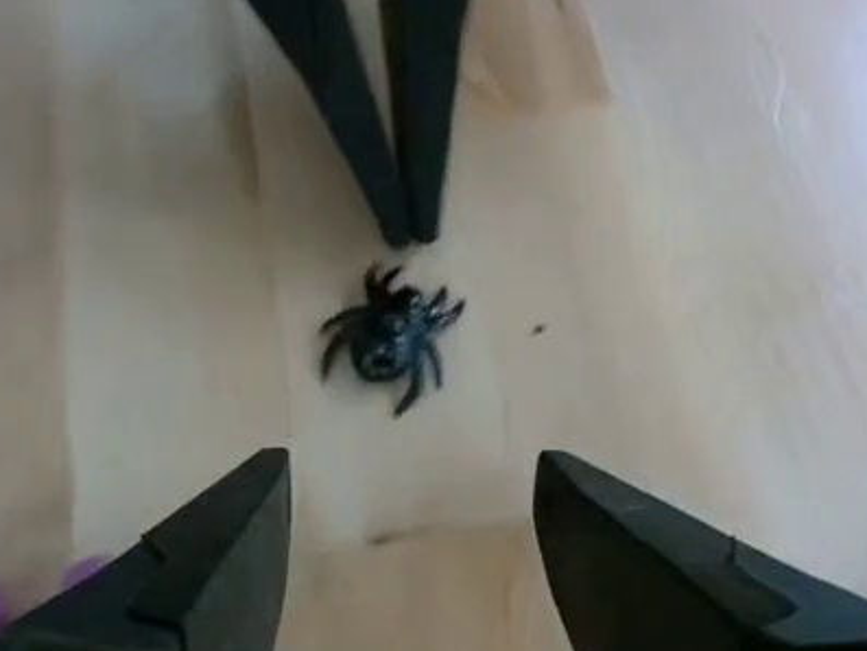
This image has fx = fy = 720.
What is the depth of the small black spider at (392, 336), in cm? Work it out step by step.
Real span ≈ 2.3 cm
Endpoints: (342, 310), (439, 361)
Apparent span = √((439 − 342)² + (361 − 310)²) = 110 px
Depth = focal length × real span ÷ apparent span = 720 × 2.3 ÷ 110 = 15.1 cm
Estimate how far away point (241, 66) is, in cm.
17.4
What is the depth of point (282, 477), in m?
0.095
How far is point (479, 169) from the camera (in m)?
0.164
